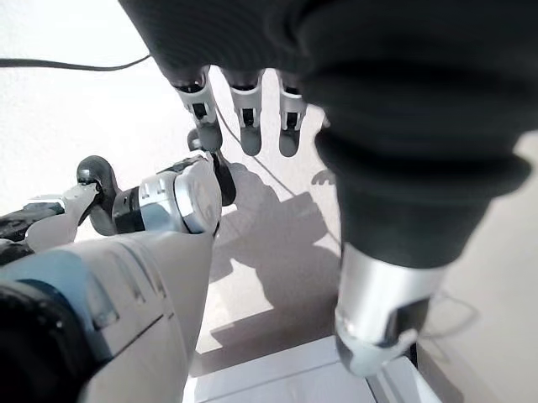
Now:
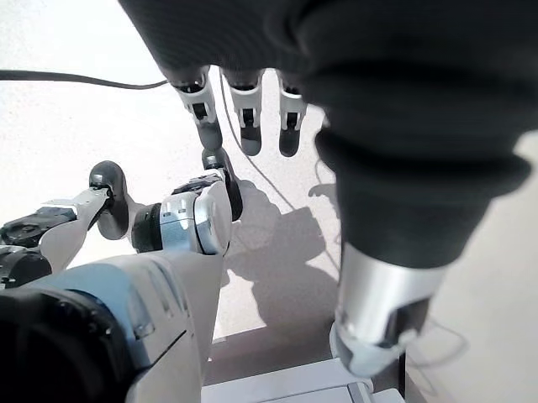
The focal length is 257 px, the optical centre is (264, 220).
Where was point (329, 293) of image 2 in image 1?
[334, 270]
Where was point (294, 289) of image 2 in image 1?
[297, 269]
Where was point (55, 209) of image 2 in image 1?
[42, 204]
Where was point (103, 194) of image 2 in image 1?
[92, 189]
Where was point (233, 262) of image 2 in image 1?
[233, 247]
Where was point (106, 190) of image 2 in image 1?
[95, 185]
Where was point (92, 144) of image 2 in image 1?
[77, 139]
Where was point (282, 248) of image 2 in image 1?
[281, 229]
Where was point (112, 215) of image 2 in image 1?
[104, 210]
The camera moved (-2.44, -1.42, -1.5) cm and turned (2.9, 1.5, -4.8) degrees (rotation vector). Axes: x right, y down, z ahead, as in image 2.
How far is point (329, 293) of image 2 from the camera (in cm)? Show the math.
Same point in image 1: (334, 270)
Lens distortion: small
With the camera's turn undone = (334, 270) rotated by (-2.9, -1.5, 4.8) degrees = (323, 289)
Parallax in x = 323 - 329 = -6 px, too small to triangulate
Estimated depth: about 72.6 cm
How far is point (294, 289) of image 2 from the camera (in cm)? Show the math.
Same point in image 1: (297, 269)
Lens distortion: small
With the camera's turn undone = (297, 269) rotated by (-2.9, -1.5, 4.8) degrees = (286, 285)
Parallax in x = 286 - 294 = -8 px, too small to triangulate
Estimated depth: about 72.8 cm
